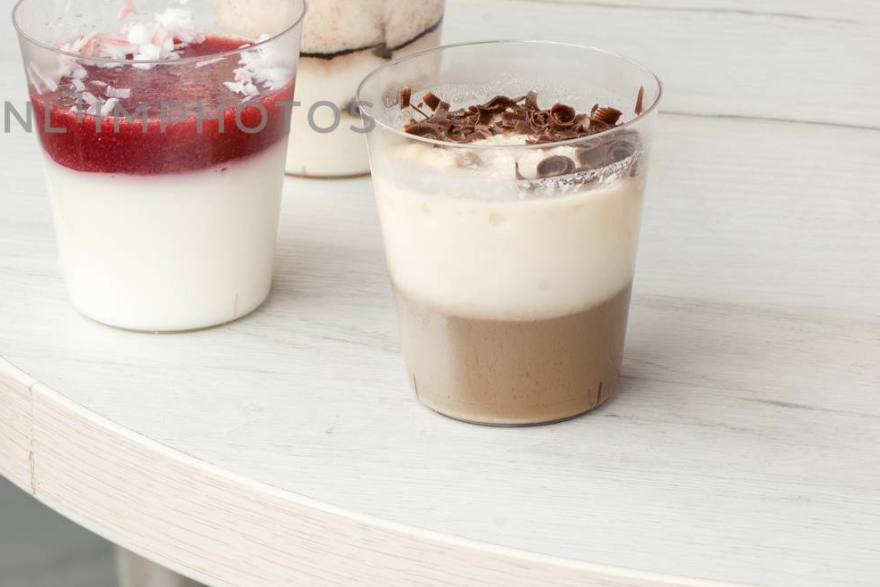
distant one of the dessert in plastic cup at (513, 221), the point at (841, 14): point at (841, 14)
depth to the white cream layer at (502, 235) (centimetres): 60.8
camera-to-chocolate curl topping at (514, 121) distance (centimetres): 63.5
